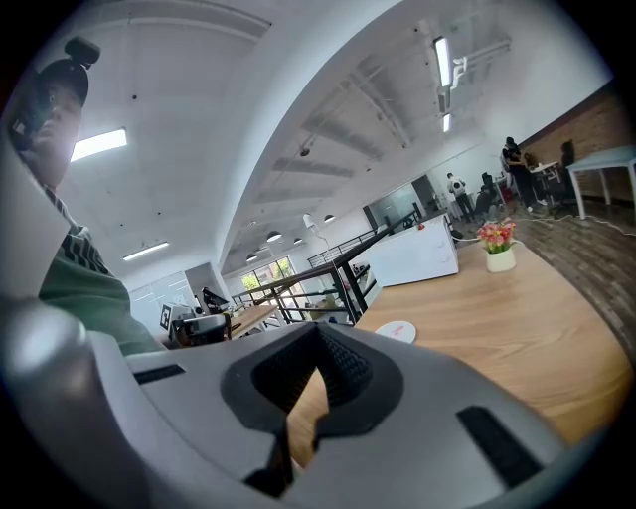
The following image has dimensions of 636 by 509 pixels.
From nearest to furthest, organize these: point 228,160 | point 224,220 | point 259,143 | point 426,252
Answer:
point 426,252 → point 259,143 → point 228,160 → point 224,220

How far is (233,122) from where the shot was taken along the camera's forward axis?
1.492 m

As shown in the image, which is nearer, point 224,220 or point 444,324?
point 444,324

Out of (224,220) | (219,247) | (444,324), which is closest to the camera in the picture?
(444,324)

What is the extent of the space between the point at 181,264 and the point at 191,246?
0.688m

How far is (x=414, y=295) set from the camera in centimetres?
60.9

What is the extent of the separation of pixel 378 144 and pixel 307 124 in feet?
9.722

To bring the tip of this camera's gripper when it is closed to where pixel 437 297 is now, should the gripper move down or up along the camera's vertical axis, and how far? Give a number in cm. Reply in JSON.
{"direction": "down", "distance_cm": 13.4}

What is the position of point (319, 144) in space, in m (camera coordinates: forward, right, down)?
(3.515, -0.008, -2.876)

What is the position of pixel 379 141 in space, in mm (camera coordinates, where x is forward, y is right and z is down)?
(4105, 1960, -3645)

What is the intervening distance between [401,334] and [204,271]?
18.159 feet

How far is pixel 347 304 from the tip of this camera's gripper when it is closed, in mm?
1107

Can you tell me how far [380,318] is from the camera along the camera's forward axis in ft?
1.934

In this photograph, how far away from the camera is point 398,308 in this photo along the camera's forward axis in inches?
23.02

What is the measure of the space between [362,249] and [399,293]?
2.555 feet

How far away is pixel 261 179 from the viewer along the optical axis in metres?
1.558

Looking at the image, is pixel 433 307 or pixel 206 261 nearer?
pixel 433 307

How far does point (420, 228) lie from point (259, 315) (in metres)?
1.697

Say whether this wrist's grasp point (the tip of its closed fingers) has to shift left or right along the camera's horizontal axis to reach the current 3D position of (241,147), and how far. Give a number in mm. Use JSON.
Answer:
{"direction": "left", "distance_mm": 946}

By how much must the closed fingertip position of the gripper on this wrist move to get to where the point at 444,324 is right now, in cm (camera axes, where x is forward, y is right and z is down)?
(25.6, 39.9, 17.6)

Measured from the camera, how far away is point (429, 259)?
2.049ft

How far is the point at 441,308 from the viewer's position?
0.434 m

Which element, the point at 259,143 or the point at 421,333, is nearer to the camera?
the point at 421,333

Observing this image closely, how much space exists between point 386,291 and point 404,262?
0.653ft

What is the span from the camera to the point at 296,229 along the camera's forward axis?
277.51 inches

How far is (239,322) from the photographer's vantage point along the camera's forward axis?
1541 mm

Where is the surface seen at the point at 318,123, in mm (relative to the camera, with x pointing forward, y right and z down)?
(2680, -28, -2794)
